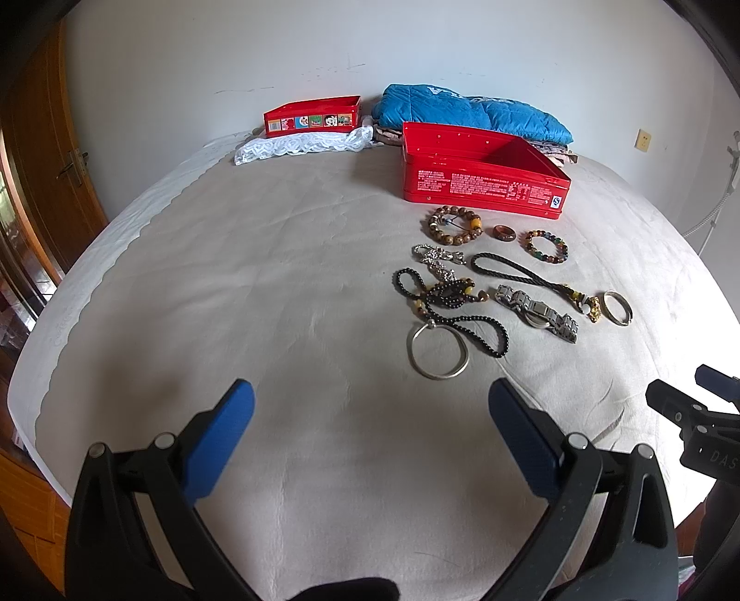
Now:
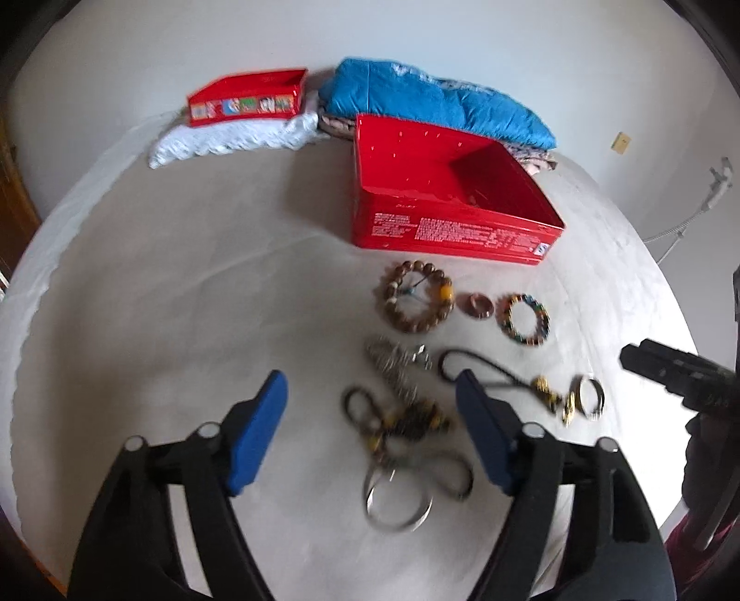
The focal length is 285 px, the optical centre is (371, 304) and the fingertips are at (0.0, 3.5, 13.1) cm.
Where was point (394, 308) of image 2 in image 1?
[435, 228]
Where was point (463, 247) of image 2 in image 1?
[489, 199]
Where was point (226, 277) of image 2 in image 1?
[306, 215]
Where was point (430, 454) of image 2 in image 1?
[467, 317]
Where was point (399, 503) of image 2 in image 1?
[440, 353]
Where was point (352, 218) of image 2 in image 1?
[403, 184]
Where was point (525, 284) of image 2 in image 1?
[544, 228]
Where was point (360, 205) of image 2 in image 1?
[407, 168]
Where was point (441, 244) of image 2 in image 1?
[471, 197]
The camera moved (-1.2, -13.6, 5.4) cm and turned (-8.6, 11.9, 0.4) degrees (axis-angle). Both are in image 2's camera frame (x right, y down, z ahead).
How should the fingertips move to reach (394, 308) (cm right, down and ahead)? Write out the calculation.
Match in image 1: (435, 228)
Lens distortion: small
With the camera's turn undone = (435, 228) rotated by (8.6, -11.9, -0.4) degrees = (376, 182)
Shift in y = 182 - 308 = -126 px
Pixels from centre = 182 - 304 = -122 px
Depth = (focal length * move down - pixels from centre * move ahead) / shift = (285 * (-13.6) - (-122) * 5.4) / (-126) = (-3876 - (-658.8)) / (-126) = -3217.2 / (-126) = 25.5 cm
Right of the camera = (x - centre x) * depth / focal length = (394 - 371) * 25.5 / 285 = 2.1 cm
Down from the camera = (y - centre y) * depth / focal length = (308 - 304) * 25.5 / 285 = 0.4 cm
Offset = (right, down, depth) - fingertips = (2.1, 0.4, 25.5) - (0.0, 3.5, 13.1) = (2.1, -3.1, 12.4) cm
Between the fingers? no
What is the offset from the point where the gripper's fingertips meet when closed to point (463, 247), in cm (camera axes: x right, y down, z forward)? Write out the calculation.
Match in image 1: (489, 199)
Lens distortion: too large to triangulate
Depth ~ 29.6 cm
Right of the camera ~ 10.0 cm
Down from the camera ~ -6.3 cm
Offset = (right, down, depth) - fingertips = (10.0, -6.3, 29.6) - (0.0, 3.5, 13.1) = (10.0, -9.8, 16.5) cm
Between the fingers? no
